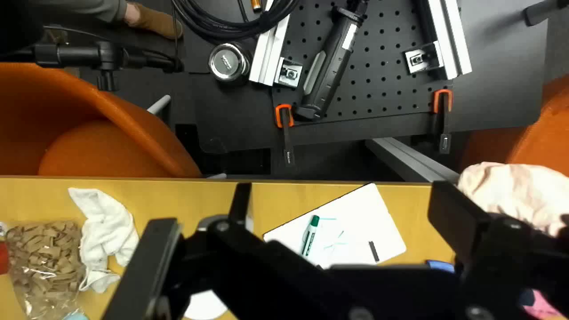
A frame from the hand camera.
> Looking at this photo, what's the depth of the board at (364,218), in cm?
roughly 79 centimeters
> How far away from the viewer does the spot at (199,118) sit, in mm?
roughly 753 millimeters
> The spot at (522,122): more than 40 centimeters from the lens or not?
yep
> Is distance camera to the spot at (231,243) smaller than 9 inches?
yep
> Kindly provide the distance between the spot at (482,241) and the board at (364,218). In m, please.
roughly 0.71 meters
